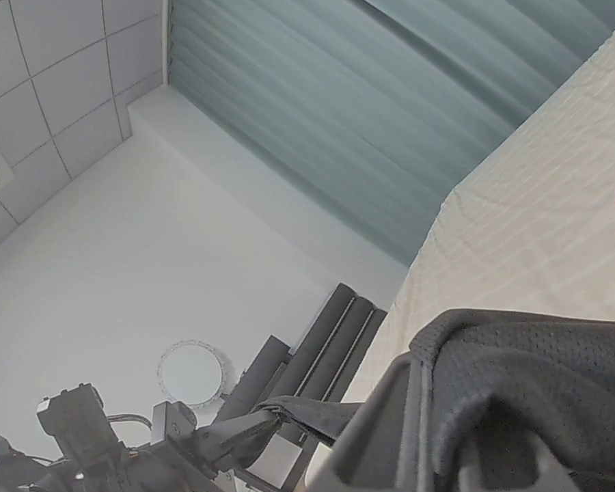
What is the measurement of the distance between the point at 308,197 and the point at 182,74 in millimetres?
1581

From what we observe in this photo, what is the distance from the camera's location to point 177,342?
9.215ft

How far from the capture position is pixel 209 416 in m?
2.634

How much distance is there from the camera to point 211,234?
3.140m

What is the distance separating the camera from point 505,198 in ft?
3.103

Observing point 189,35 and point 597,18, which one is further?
point 189,35

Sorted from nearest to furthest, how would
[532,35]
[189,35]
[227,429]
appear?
[227,429]
[532,35]
[189,35]

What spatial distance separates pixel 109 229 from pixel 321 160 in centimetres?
190.3

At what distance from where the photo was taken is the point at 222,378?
2763mm

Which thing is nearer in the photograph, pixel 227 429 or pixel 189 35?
pixel 227 429

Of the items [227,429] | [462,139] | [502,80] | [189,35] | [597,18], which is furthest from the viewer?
[189,35]

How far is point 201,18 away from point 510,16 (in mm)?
2181

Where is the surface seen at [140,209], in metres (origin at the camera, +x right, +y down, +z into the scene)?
(-1.464, -0.266, 3.121)

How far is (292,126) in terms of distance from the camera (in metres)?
2.581

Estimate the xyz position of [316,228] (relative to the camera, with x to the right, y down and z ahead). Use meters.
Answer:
(0.067, -0.140, 2.978)

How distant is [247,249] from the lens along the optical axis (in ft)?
10.319

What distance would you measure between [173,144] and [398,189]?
6.405 ft

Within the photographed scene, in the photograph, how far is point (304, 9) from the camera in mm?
1782

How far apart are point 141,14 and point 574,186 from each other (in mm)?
3033

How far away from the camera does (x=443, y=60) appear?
4.952 ft

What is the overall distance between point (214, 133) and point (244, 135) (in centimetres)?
30.7

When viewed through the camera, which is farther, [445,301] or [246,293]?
[246,293]

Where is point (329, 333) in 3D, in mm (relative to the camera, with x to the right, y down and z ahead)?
(150, 662, 2738)
